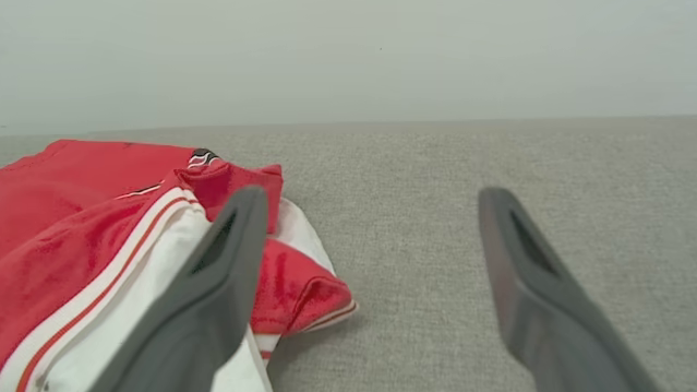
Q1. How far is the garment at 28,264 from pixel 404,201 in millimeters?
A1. about 209 mm

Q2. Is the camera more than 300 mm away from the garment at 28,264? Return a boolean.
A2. false

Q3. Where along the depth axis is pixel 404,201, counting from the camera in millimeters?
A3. about 345 mm

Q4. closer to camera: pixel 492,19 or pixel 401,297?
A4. pixel 401,297

